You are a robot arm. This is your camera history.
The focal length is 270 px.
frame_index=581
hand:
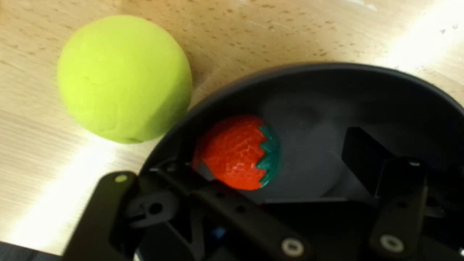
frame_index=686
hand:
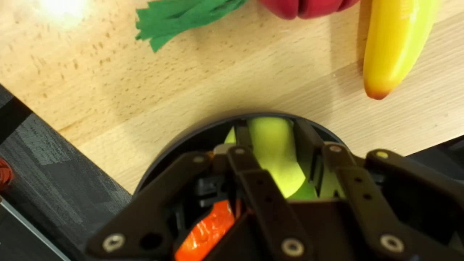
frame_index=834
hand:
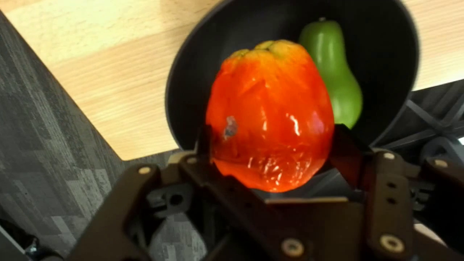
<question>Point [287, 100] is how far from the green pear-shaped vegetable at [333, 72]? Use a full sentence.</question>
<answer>Taking depth into account, the green pear-shaped vegetable at [333, 72] and point [287, 100] are 3.4 inches apart.</answer>
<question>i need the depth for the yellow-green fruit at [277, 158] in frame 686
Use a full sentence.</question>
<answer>The distance from the camera to the yellow-green fruit at [277, 158] in frame 686 comes out to 6.3 inches.</answer>
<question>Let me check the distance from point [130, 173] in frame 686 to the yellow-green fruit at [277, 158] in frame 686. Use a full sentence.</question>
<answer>The straight-line distance between point [130, 173] in frame 686 and the yellow-green fruit at [277, 158] in frame 686 is 6.1 inches.</answer>
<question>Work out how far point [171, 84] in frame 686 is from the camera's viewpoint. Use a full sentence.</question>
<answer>The image puts point [171, 84] in frame 686 at a depth of 8.0 inches.</answer>
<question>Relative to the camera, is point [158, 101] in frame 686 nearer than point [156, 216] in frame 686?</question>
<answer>No</answer>
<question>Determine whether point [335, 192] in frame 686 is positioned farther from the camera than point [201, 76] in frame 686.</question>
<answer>No</answer>
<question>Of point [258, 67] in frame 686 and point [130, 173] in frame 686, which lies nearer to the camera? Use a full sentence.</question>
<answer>Between point [258, 67] in frame 686 and point [130, 173] in frame 686, the one that comes first in depth is point [258, 67] in frame 686.</answer>
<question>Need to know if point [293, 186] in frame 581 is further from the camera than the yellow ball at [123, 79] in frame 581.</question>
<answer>Yes</answer>
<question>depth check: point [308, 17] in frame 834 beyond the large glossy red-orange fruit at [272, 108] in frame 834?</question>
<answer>Yes</answer>
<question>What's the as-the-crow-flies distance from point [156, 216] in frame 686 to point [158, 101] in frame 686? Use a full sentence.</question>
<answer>From point [156, 216] in frame 686 to point [158, 101] in frame 686 it is 5.4 inches.</answer>
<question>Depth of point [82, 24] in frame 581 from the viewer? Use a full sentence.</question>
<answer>Point [82, 24] in frame 581 sits 6.0 inches from the camera.</answer>
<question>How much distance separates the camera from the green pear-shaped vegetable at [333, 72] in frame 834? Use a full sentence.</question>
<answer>The depth of the green pear-shaped vegetable at [333, 72] in frame 834 is 7.8 inches.</answer>
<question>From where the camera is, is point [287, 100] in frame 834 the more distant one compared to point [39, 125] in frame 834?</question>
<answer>No</answer>
